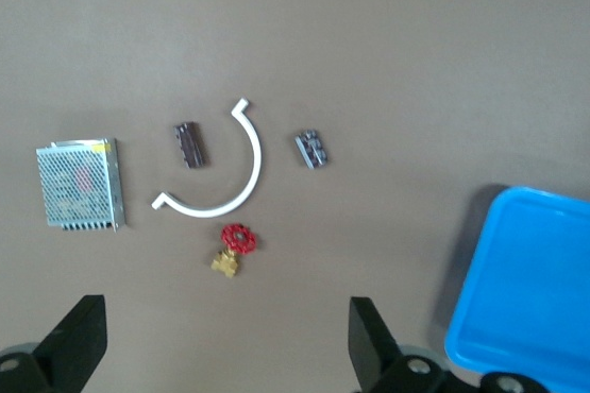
Input: 20 centimetres of clearance, enough for the grey perforated metal box at (78,170)? Reply YES or NO.
Output: YES
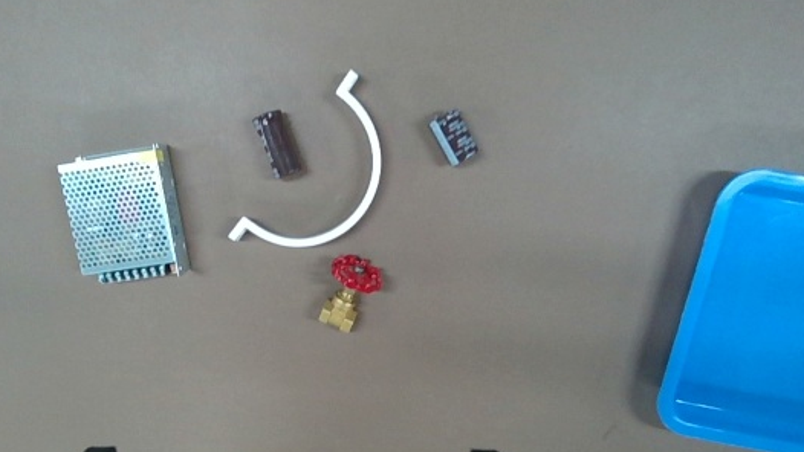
Input: 6.3 centimetres of clearance, enough for the perforated metal box at (119,194)? Reply YES or NO.
Output: NO
